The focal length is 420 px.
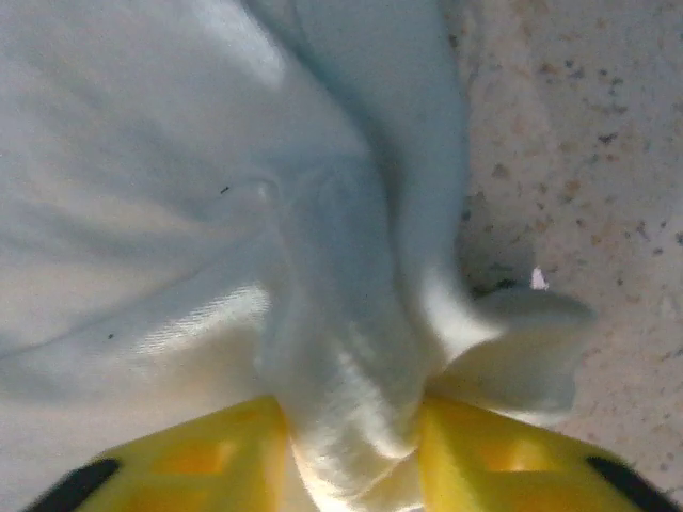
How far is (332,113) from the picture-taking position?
0.076m

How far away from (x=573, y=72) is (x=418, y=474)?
8.9cm

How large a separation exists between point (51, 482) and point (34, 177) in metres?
0.099

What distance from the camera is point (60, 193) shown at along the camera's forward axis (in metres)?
0.090

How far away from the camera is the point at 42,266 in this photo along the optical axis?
98 millimetres

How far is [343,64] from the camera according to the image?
74 millimetres

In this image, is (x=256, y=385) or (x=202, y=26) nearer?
(x=202, y=26)

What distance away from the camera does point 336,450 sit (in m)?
0.084

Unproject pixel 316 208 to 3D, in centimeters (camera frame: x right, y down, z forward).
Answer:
(-0.5, -1.0, 7.7)

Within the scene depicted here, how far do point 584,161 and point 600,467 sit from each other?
0.176ft

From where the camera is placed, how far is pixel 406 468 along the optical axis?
95 mm

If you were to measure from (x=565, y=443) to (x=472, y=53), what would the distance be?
6.8cm

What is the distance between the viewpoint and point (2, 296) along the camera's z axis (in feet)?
0.336

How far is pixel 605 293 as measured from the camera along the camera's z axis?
0.090 metres

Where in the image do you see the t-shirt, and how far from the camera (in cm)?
[213, 213], 8.6 cm

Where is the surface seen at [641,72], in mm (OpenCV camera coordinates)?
(52, -33, 73)
